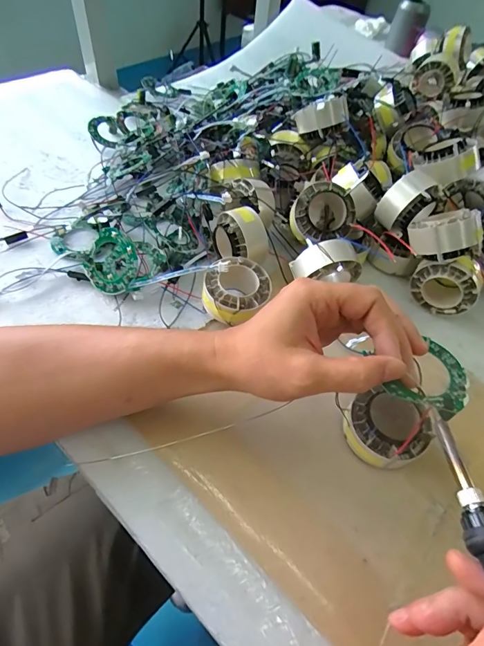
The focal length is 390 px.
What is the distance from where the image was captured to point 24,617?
34.8 cm

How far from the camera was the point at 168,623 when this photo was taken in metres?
0.806

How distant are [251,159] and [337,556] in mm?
423

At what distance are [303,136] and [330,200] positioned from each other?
14.2 centimetres

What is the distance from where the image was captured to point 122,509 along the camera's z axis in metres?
0.299

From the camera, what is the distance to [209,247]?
1.508 feet

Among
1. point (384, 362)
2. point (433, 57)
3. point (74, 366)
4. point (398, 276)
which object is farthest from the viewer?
point (433, 57)

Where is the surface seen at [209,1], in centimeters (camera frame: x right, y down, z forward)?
(-17.6, -172.4, 209.4)

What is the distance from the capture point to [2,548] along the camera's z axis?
0.386 metres

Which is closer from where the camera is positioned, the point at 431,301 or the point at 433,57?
the point at 431,301

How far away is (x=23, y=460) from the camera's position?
3.406 feet

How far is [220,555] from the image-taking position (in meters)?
0.281

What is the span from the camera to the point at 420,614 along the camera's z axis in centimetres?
20.8

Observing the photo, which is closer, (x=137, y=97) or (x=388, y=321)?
(x=388, y=321)

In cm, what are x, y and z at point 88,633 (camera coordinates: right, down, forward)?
(-14.1, 28.5, 35.7)

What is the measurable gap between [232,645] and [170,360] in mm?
187

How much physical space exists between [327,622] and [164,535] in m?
0.126

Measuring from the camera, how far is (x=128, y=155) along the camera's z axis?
1.749ft

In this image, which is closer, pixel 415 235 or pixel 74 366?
pixel 74 366

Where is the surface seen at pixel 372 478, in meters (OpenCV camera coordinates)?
(0.108, 0.128, 0.323)

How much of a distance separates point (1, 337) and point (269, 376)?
8.08 inches

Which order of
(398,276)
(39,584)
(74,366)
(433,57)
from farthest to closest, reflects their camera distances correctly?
1. (433,57)
2. (398,276)
3. (39,584)
4. (74,366)

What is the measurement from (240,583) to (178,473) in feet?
0.296
